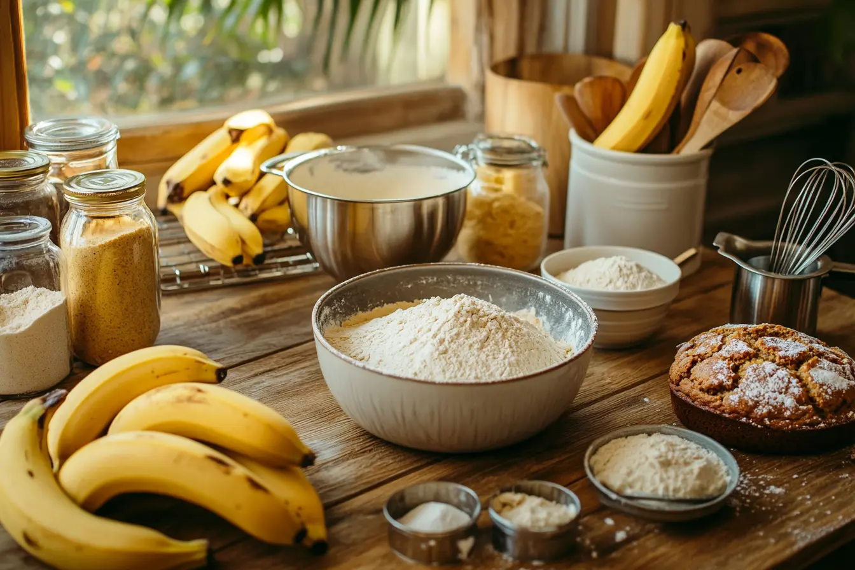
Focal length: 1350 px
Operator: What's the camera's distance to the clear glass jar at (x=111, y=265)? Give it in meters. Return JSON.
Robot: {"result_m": 1.22}
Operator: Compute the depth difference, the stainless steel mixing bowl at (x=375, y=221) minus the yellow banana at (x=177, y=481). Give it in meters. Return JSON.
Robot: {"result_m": 0.33}
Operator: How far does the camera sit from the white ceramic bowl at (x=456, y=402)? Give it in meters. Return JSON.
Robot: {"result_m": 1.07}
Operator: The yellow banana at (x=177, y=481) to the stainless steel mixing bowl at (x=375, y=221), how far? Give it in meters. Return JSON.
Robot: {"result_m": 0.42}
